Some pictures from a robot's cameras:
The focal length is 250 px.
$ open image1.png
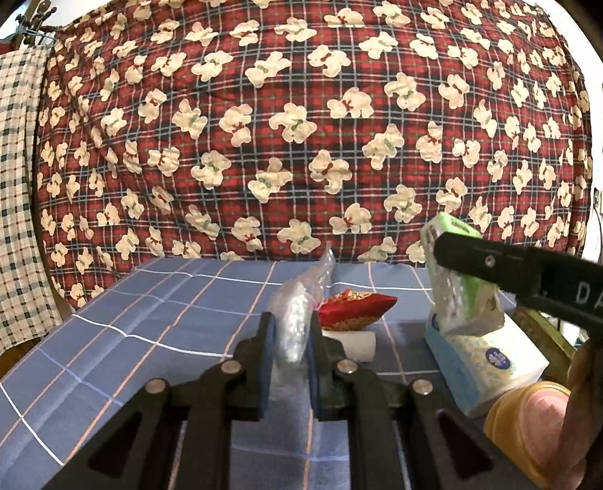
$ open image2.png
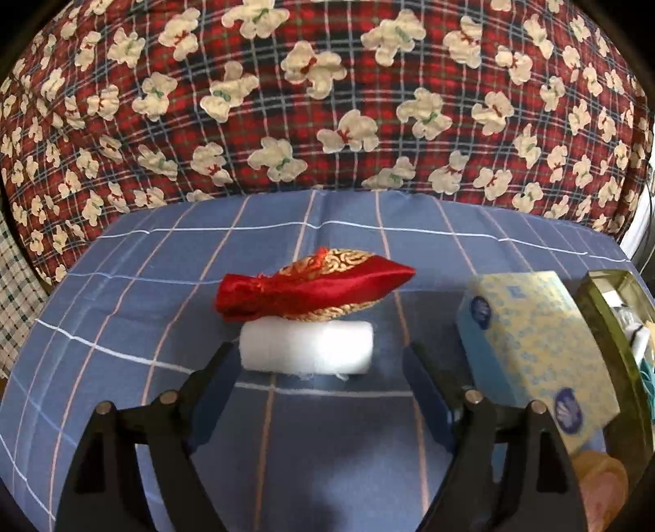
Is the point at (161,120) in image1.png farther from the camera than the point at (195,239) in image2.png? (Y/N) Y
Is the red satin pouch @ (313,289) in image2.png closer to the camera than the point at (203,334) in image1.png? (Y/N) Y
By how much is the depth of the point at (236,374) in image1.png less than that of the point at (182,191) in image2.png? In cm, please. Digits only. 27.0
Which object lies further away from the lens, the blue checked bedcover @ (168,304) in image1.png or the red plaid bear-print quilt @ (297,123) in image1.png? red plaid bear-print quilt
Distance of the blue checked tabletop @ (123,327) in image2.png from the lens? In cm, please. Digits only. 17.0
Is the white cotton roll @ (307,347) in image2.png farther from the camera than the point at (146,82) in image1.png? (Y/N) N
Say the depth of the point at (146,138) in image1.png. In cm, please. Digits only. 38.3
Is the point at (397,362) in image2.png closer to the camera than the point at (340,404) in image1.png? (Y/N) N
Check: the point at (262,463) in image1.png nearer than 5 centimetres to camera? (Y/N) N
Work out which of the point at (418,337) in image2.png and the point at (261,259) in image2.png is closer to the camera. point at (418,337) in image2.png
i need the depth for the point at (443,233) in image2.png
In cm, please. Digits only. 26.5
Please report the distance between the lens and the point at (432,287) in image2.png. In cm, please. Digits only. 20.4
